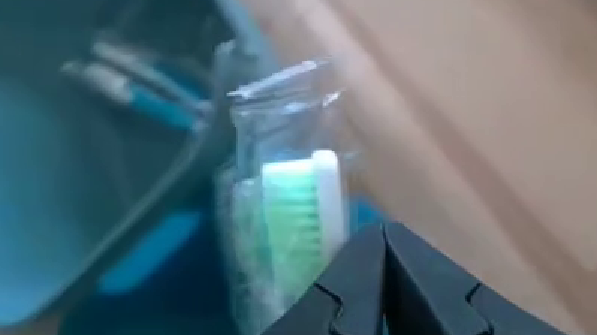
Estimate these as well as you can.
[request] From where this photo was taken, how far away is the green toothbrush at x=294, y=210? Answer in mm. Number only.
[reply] 131
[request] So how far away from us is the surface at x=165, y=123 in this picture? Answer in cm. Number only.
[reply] 26.5
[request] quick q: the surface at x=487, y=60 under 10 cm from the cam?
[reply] nope
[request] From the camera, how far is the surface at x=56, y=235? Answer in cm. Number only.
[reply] 23.5
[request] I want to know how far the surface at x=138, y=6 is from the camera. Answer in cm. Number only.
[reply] 29.9
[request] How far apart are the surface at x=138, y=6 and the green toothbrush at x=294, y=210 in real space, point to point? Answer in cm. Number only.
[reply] 22.2
